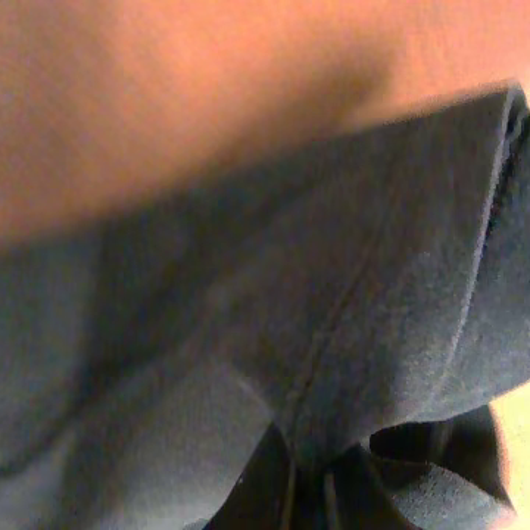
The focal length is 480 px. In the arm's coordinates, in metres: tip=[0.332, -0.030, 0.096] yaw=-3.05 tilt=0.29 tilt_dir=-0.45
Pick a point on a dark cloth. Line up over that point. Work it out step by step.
Dark cloth: at (186, 351)
Spot straight below the gripper: (374, 279)
Gap right in the image: about -0.085 m
Gap up in the image: about -0.041 m
Image right, in the arm's axes = (cos(yaw), sin(yaw)) = (cos(-3.05), sin(-3.05)) = (-0.996, -0.091)
Image up, in the arm's axes = (-sin(yaw), cos(yaw)) = (0.091, -0.996)
Move = gap right * image right + gap up * image up = -0.085 * (-0.996, -0.091) + (-0.041) * (0.091, -0.996) = (0.081, 0.049) m
Goal = tip + move = (0.332, -0.030) + (0.081, 0.049) = (0.413, 0.019) m
Distance to move = sqrt(0.081^2 + 0.049^2) = 0.095 m
Lined up before the move (within 0.02 m)? 0.095 >= 0.02, so no
